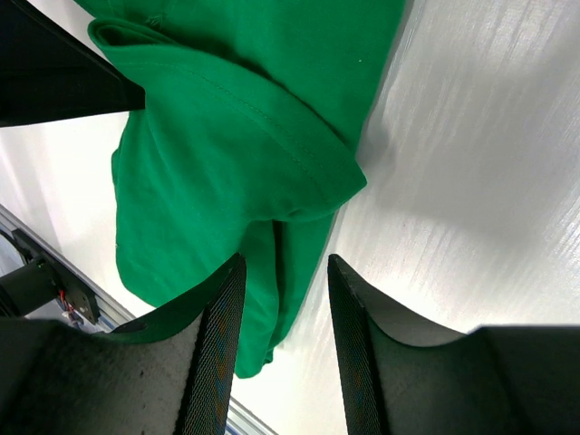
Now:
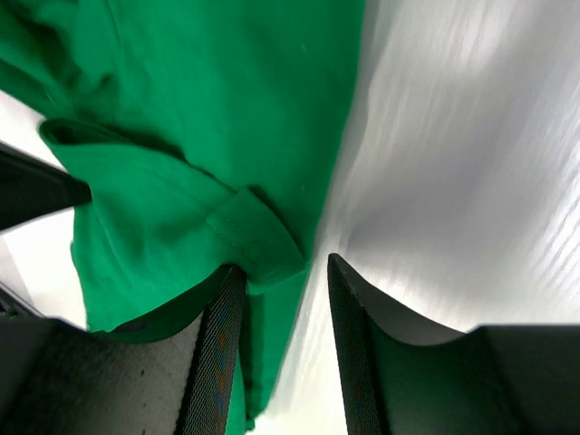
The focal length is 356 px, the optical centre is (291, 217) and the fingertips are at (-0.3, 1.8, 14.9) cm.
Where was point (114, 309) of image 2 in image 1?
[146, 228]
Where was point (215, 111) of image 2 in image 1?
out of view
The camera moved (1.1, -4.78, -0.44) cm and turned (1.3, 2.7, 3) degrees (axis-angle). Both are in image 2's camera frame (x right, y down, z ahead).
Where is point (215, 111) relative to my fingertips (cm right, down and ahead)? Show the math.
Same point in image 1: out of view, so can't triangulate
Depth by eye ≈ 13.5 cm
Right of the camera = (x − centre x) × depth ÷ focal length = (215 − 291) × 13.5 ÷ 356 = -2.9 cm
Down from the camera = (y − centre y) × depth ÷ focal length = (111 − 217) × 13.5 ÷ 356 = -4.0 cm
Offset = (right, down, depth) − fingertips = (-2.9, -4.0, 13.5) − (-0.3, 1.8, 14.9) = (-2.6, -5.8, -1.4) cm
Between the fingers? no
